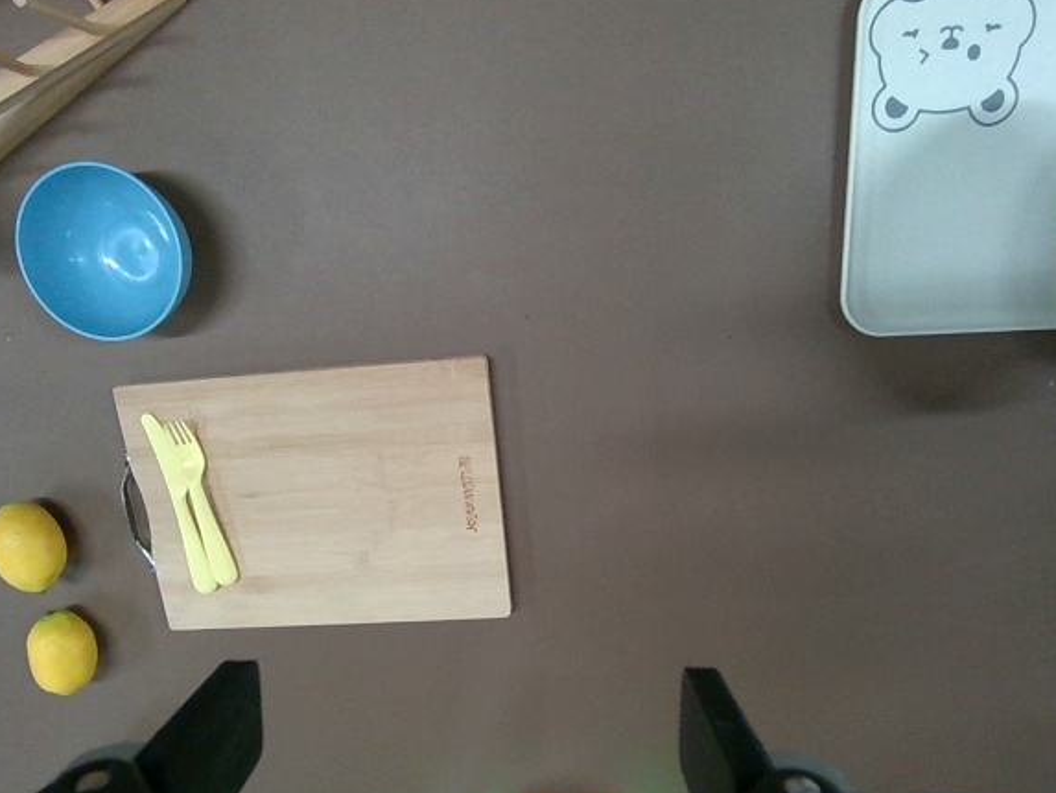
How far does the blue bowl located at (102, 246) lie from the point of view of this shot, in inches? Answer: 23.1 inches.
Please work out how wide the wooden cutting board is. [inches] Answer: 12.8 inches.
